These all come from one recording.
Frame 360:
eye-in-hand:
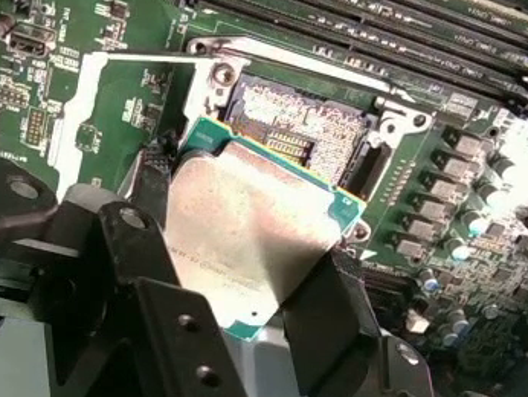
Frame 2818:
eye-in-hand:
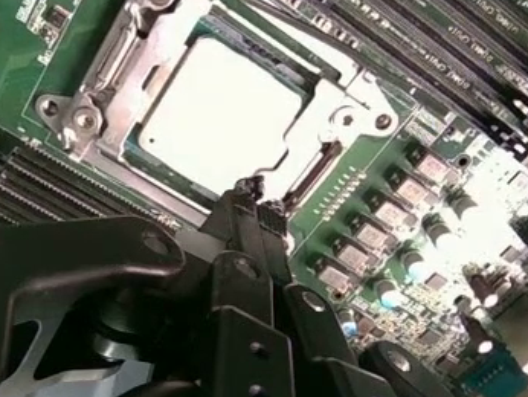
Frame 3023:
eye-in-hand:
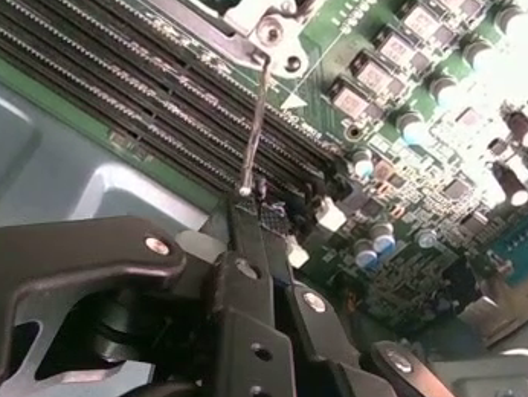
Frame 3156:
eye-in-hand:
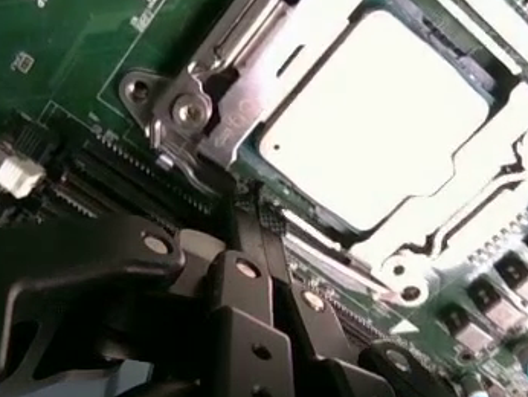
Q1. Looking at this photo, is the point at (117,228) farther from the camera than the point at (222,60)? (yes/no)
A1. No.

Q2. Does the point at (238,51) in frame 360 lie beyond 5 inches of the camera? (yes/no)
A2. Yes.

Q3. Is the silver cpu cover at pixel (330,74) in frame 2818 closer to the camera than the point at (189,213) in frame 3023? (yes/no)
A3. Yes.

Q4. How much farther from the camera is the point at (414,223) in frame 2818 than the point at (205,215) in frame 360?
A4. 3 inches.

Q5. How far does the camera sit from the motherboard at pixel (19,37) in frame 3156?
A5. 5 inches.

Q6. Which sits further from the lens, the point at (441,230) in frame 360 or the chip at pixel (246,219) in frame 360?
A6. The point at (441,230) in frame 360.

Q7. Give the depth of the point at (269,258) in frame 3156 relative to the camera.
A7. 5 inches.

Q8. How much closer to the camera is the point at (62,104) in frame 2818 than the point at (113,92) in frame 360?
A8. 2 inches.

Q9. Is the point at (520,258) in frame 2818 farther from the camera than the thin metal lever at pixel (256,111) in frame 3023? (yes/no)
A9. Yes.

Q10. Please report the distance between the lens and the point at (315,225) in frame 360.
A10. 6 inches.

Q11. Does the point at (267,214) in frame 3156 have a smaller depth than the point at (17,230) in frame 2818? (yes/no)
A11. No.

